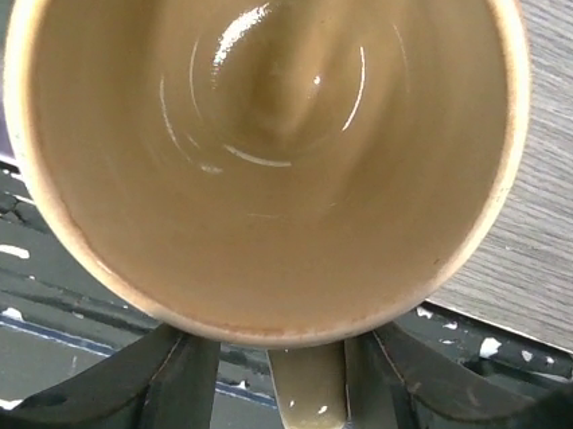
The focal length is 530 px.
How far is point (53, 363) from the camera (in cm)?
21.1
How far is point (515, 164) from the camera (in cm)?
9.0
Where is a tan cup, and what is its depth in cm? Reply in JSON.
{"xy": [268, 112], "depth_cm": 15.2}
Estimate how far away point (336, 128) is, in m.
0.149
